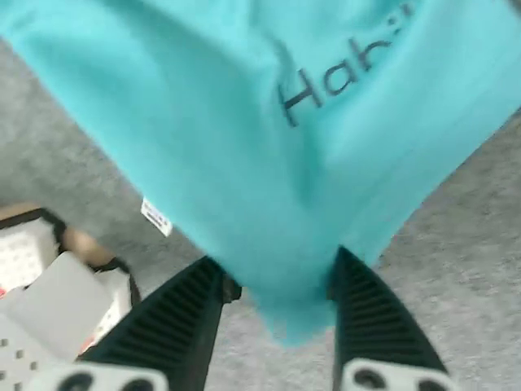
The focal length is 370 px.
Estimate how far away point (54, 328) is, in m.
0.194
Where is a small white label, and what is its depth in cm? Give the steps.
Location: (164, 227)
Edge pixels: (142, 204), (170, 231)
Span in the image = √((170 - 142)² + (231 - 204)²) = 39 px
True span ≈ 2.2 cm
Depth = focal length × true span / span in the image = 370 × 2.2 / 39 = 20.9 cm
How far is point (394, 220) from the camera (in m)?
0.158
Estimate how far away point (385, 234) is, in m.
0.160
